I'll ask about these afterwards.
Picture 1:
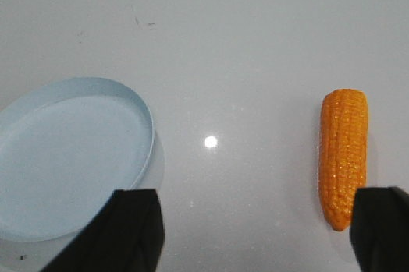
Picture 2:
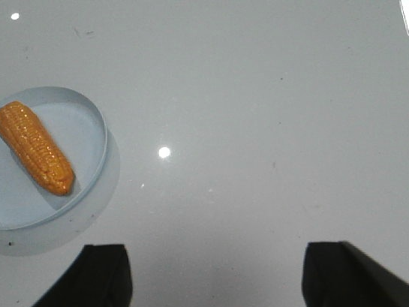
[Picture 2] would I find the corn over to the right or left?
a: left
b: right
a
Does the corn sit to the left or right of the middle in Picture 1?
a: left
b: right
b
